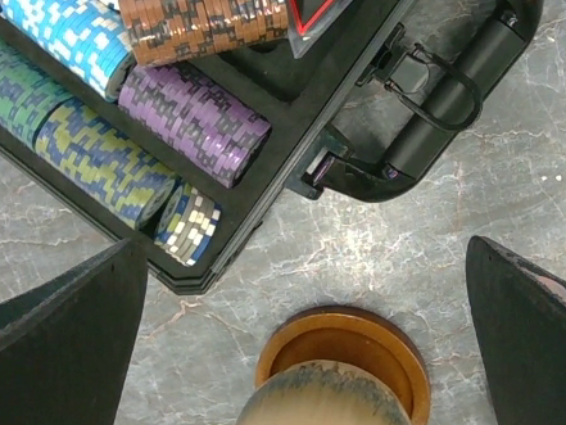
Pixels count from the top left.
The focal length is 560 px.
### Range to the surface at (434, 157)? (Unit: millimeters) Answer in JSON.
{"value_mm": 288}

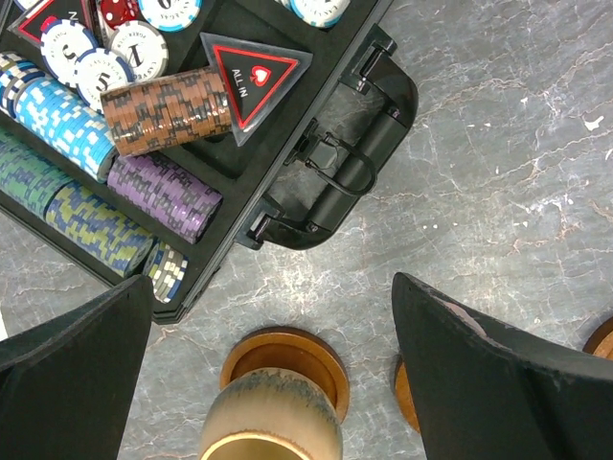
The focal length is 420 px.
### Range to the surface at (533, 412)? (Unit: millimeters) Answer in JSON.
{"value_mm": 70}

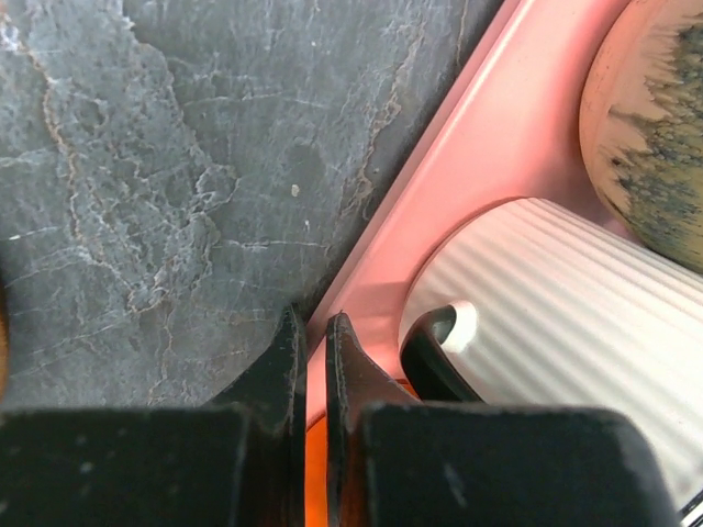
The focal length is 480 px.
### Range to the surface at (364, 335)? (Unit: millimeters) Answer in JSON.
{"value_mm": 169}

